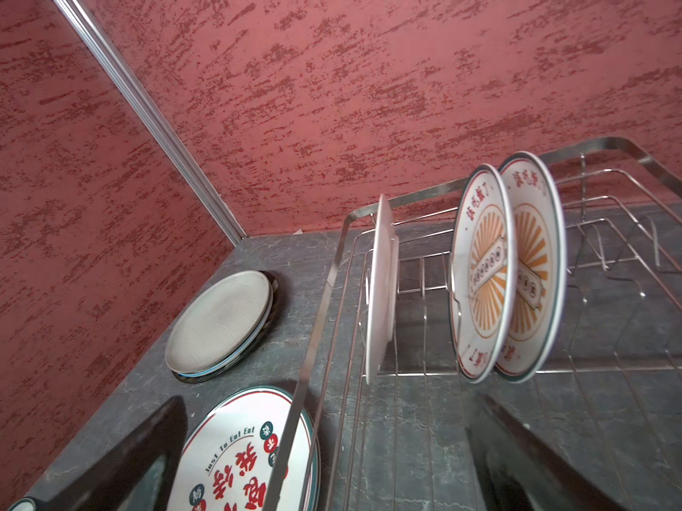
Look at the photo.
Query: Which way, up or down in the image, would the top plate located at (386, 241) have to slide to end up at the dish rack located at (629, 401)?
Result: down
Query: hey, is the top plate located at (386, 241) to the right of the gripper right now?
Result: yes
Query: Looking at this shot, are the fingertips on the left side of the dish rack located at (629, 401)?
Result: yes
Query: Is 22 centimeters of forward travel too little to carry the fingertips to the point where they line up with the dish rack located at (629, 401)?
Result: no
